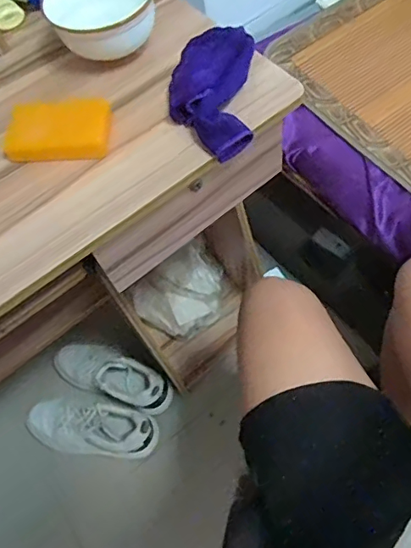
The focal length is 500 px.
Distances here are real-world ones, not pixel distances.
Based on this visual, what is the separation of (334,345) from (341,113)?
0.453 metres

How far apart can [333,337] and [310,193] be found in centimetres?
36.1

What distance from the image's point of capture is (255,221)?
1.302m

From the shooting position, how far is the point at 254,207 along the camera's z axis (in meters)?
1.292

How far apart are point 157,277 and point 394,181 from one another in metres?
0.536

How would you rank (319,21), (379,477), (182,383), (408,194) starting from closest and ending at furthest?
(379,477)
(408,194)
(319,21)
(182,383)

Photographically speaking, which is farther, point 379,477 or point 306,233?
point 306,233

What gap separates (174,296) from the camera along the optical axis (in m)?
1.100

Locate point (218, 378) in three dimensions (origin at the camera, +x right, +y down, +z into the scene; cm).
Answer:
(2.9, 23.3, 114.0)

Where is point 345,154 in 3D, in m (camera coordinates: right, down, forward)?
(0.241, -0.206, 0.839)

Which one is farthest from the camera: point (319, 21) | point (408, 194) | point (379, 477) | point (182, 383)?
point (182, 383)

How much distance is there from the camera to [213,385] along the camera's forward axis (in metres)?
1.140

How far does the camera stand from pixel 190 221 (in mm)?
628

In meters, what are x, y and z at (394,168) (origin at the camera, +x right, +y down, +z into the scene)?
(0.313, -0.174, 0.803)

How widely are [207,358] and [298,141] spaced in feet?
1.710

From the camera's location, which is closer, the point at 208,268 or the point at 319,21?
the point at 319,21

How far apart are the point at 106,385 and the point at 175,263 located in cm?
30.4

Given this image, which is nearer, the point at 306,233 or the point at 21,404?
the point at 21,404

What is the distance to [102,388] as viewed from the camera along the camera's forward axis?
1099mm

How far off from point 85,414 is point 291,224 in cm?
67.3

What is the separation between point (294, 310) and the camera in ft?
2.091

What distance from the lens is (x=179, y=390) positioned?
3.613ft

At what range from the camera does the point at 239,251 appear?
112.4 centimetres
